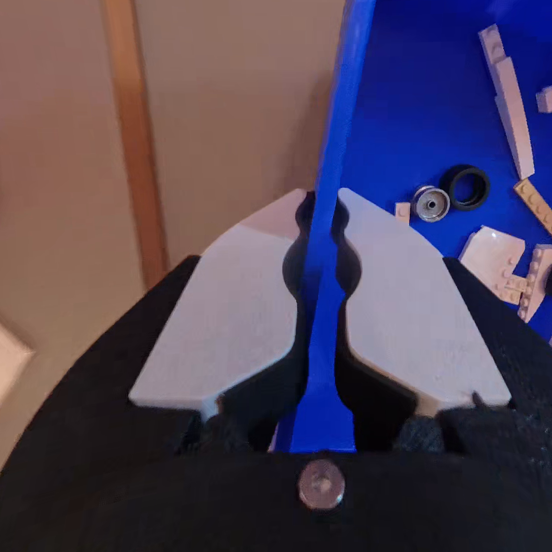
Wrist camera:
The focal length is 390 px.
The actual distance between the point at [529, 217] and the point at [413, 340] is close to 17.4 centimeters.
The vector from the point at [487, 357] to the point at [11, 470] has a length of 7.7 centimeters.
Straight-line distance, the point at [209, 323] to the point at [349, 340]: 2.8 centimeters.
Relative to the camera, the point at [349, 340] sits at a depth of 7.5 centimeters.
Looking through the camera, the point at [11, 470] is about 6.5 centimeters away.
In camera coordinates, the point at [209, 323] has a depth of 8.2 centimeters.
